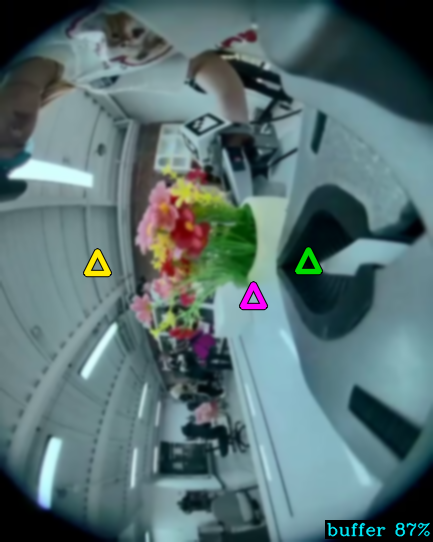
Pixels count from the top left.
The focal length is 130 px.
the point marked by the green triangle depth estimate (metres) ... 0.08
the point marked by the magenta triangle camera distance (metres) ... 0.30
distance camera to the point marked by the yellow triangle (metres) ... 2.04
